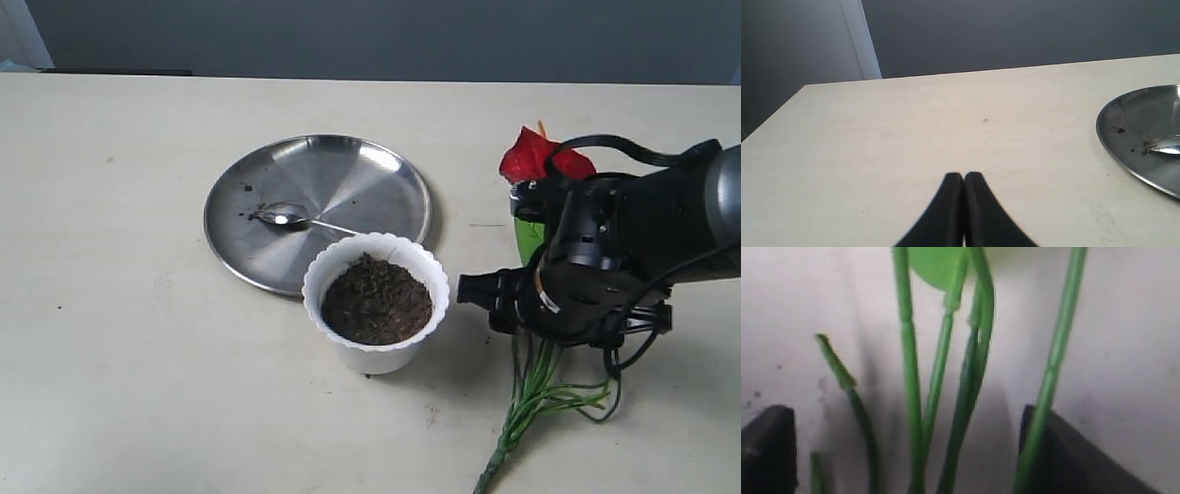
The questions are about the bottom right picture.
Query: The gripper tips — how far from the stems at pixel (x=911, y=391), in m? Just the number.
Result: 0.022
